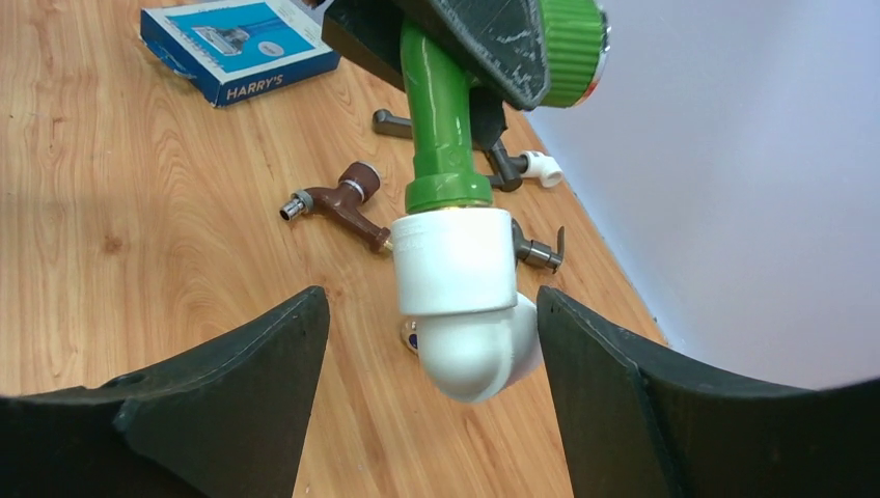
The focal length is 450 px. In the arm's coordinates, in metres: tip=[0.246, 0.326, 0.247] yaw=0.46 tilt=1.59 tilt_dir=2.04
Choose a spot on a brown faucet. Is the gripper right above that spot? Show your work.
Brown faucet: at (337, 201)
Where the gripper would land: (417, 300)
Error right in the picture ≈ 0.003 m
Error up in the picture ≈ 0.232 m
Picture right, in the arm's axes = (cos(yaw), sin(yaw)) = (cos(0.46), sin(0.46)) = (0.896, 0.444)
Picture up, in the arm's axes = (-sin(yaw), cos(yaw)) = (-0.444, 0.896)
Move = error right × picture right + error up × picture up = 0.003 × (0.896, 0.444) + 0.232 × (-0.444, 0.896) = (-0.100, 0.209) m
New position = tip + move = (0.246, 0.326) + (-0.100, 0.209) = (0.146, 0.535) m
Distance to move = √((-0.100)² + 0.209²) = 0.232 m
Lined up (within 0.02 m)? 0.232 ≥ 0.02, so no
